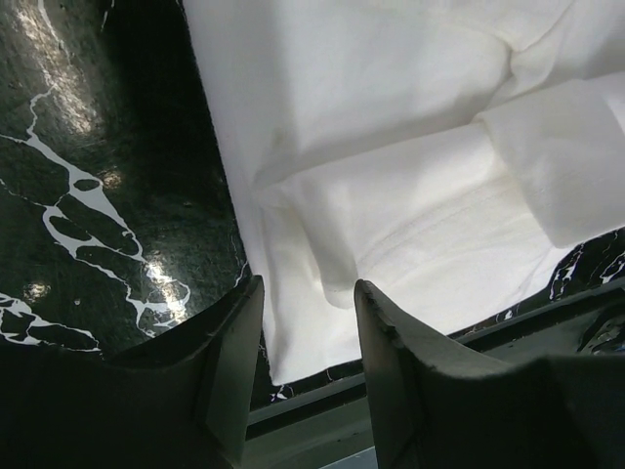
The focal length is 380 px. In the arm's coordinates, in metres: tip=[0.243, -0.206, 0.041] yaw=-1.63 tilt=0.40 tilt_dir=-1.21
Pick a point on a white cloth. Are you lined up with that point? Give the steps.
White cloth: pixel (317, 85)
Going straight down, the gripper lands at: (296, 262)
Error right in the picture: about 0.010 m
Error up in the picture: about 0.071 m
Picture right, in the arm's axes = (cos(yaw), sin(yaw)) = (cos(-1.63), sin(-1.63)) = (-0.059, -0.998)
Picture up, in the arm's axes = (-sin(yaw), cos(yaw)) = (0.998, -0.059)
Move = error right * picture right + error up * picture up = 0.010 * (-0.059, -0.998) + 0.071 * (0.998, -0.059) = (0.070, -0.014) m
Target = tip + move = (0.243, -0.206) + (0.070, -0.014) = (0.313, -0.220) m
Distance to move = sqrt(0.070^2 + (-0.014)^2) = 0.071 m
Lined up (within 0.02 m)? 0.071 >= 0.02, so no
